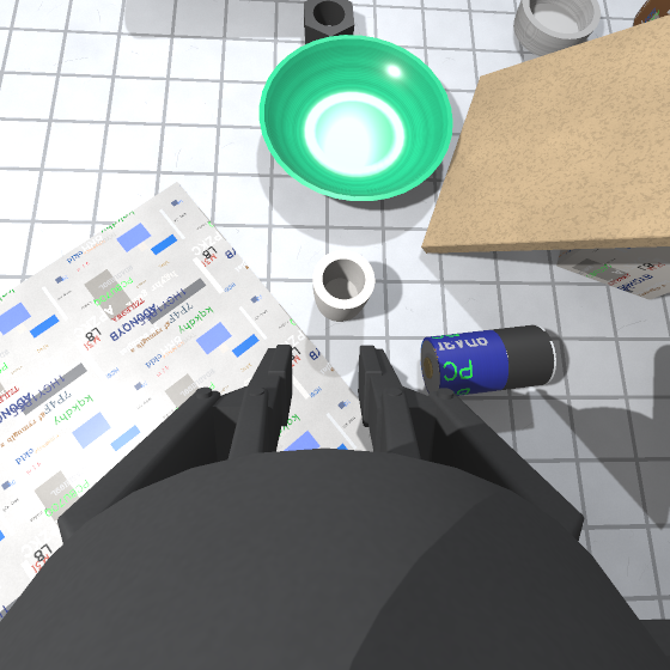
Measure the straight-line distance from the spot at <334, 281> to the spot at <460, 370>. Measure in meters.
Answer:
0.085
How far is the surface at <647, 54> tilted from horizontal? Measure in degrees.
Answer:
42
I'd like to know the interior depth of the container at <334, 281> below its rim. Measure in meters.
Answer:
0.025
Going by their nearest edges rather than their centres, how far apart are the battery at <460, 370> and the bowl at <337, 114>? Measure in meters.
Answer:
0.083
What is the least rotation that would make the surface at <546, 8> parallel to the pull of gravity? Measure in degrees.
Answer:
87
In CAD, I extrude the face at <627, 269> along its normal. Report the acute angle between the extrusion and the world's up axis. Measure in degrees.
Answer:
90
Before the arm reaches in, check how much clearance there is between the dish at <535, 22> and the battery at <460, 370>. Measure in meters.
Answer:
0.203
